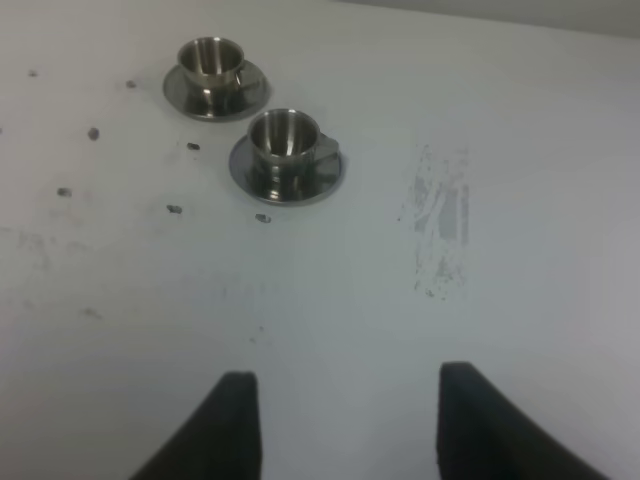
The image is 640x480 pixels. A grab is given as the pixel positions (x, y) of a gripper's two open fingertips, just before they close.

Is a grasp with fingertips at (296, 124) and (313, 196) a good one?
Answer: Yes

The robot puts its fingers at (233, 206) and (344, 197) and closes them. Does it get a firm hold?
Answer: No

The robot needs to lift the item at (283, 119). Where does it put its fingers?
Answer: [[231, 176], [338, 171]]

